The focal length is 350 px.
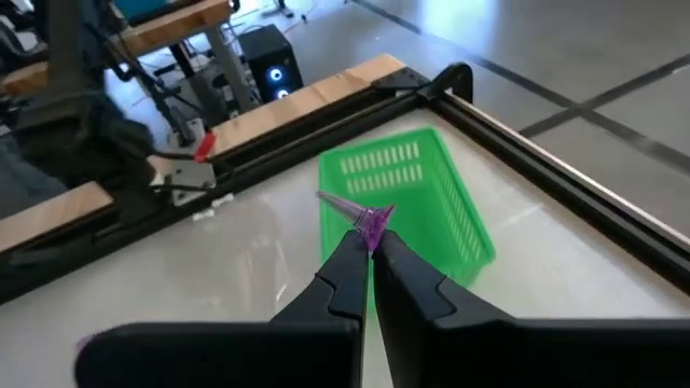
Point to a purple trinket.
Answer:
(367, 220)

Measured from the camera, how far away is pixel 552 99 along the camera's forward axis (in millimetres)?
1726

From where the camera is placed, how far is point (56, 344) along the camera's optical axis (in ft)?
1.07

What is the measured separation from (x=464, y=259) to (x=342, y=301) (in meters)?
0.23

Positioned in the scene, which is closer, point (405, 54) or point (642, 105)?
point (642, 105)

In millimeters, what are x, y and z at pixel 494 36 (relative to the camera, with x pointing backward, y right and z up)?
(-2338, 1016, 1038)

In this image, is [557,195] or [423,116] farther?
[423,116]

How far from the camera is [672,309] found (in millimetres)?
224

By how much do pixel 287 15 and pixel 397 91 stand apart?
3.53m

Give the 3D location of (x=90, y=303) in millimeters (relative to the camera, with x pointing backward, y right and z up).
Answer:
(-351, -256, -114)

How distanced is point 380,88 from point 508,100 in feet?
5.22

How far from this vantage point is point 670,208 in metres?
1.16

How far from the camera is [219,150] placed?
467 mm

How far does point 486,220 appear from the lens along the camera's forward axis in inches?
12.17

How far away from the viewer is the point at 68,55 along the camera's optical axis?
1.119 ft

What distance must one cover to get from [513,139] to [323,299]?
0.34m

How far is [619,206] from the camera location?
0.881 ft

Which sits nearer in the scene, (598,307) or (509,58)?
(598,307)
